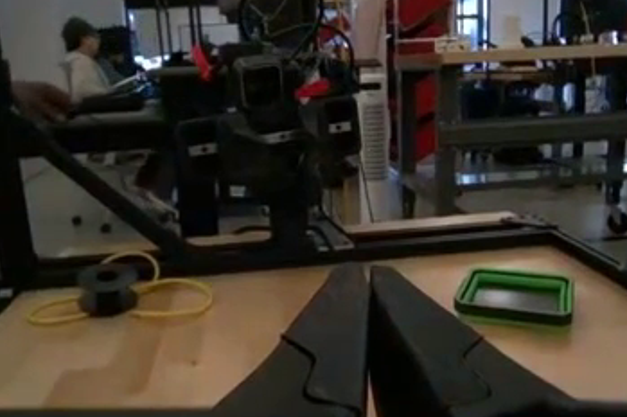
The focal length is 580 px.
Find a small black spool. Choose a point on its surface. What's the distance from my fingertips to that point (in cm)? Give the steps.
Where the fingertips would meet: pixel (359, 290), depth ≈ 10.9 cm
Small black spool: pixel (108, 297), depth ≈ 65.5 cm
Forward = object depth - fingertip depth = 65.5 - 10.9 = 54.6 cm
Right of the fingertips ≈ -23.0 cm
Down from the fingertips ≈ 10.1 cm
Distance = √(forward² + right² + down²) = √(54.6² + (-23.0)² + 10.1²) = 60.1 cm
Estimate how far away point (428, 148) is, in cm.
304.3
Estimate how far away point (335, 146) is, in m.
0.620
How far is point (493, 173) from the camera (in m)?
3.143
